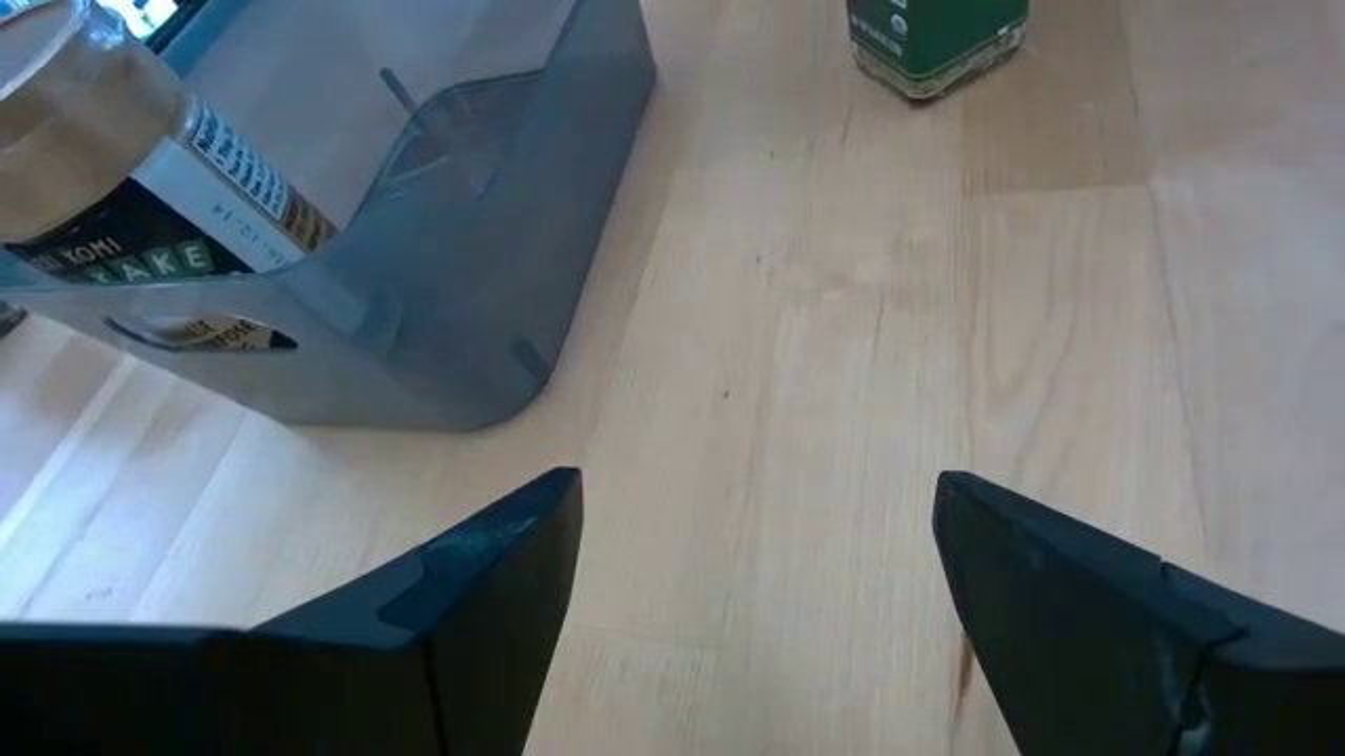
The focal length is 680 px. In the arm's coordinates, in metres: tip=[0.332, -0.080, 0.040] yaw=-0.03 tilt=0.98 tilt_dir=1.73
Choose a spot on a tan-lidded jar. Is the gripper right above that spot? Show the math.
Tan-lidded jar: at (141, 196)
Where the gripper would land: (789, 602)
Error right in the picture ≈ -0.130 m
Error up in the picture ≈ 0.079 m
Picture right, in the arm's axes = (cos(yaw), sin(yaw)) = (cos(-0.03), sin(-0.03)) = (1.000, -0.030)
Picture up, in the arm's axes = (-sin(yaw), cos(yaw)) = (0.030, 1.000)
Move = error right × picture right + error up × picture up = -0.130 × (1.000, -0.030) + 0.079 × (0.030, 1.000) = (-0.128, 0.083) m
Goal = tip + move = (0.332, -0.080) + (-0.128, 0.083) = (0.204, 0.003) m
Length of the move = √((-0.128)² + 0.083²) = 0.153 m
Lined up (within 0.02 m)? 0.153 ≥ 0.02, so no
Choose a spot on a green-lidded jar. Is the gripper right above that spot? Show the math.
Green-lidded jar: at (927, 40)
Where the gripper would land: (789, 602)
Error right in the picture ≈ 0.061 m
Error up in the picture ≈ 0.160 m
Picture right, in the arm's axes = (cos(yaw), sin(yaw)) = (cos(-0.03), sin(-0.03)) = (1.000, -0.030)
Picture up, in the arm's axes = (-sin(yaw), cos(yaw)) = (0.030, 1.000)
Move = error right × picture right + error up × picture up = 0.061 × (1.000, -0.030) + 0.160 × (0.030, 1.000) = (0.066, 0.158) m
Goal = tip + move = (0.332, -0.080) + (0.066, 0.158) = (0.398, 0.078) m
Length of the move = √(0.066² + 0.158²) = 0.171 m
Lined up (within 0.02 m)? 0.171 ≥ 0.02, so no
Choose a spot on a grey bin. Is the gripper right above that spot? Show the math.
Grey bin: at (423, 311)
Where the gripper would land: (789, 602)
Error right in the picture ≈ -0.075 m
Error up in the picture ≈ 0.060 m
Picture right, in the arm's axes = (cos(yaw), sin(yaw)) = (cos(-0.03), sin(-0.03)) = (1.000, -0.030)
Picture up, in the arm's axes = (-sin(yaw), cos(yaw)) = (0.030, 1.000)
Move = error right × picture right + error up × picture up = -0.075 × (1.000, -0.030) + 0.060 × (0.030, 1.000) = (-0.073, 0.062) m
Goal = tip + move = (0.332, -0.080) + (-0.073, 0.062) = (0.259, -0.018) m
Length of the move = √((-0.073)² + 0.062²) = 0.096 m
Lined up (within 0.02 m)? 0.096 ≥ 0.02, so no
